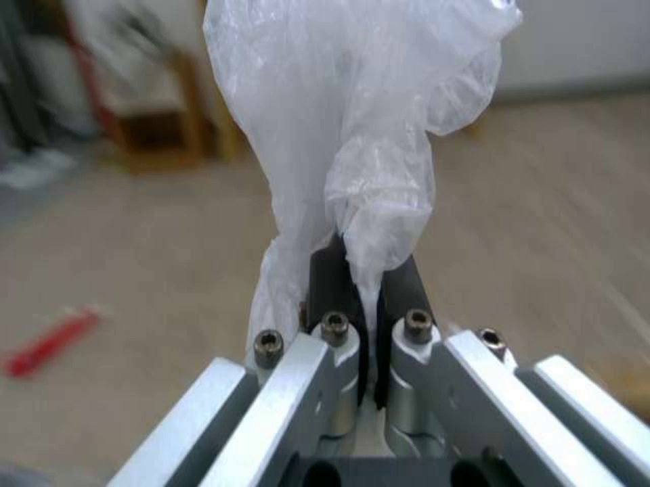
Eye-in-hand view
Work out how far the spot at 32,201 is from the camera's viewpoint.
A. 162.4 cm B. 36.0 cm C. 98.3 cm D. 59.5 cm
A

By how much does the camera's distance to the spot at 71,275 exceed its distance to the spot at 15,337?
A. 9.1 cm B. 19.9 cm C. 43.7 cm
B

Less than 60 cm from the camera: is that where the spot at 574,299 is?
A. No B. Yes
A

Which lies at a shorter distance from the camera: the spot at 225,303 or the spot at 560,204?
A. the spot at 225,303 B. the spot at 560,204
A

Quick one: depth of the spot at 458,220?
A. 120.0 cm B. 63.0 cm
A

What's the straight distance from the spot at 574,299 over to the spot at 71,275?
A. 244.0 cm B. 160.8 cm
B

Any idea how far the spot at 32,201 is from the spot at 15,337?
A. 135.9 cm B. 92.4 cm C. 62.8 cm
B

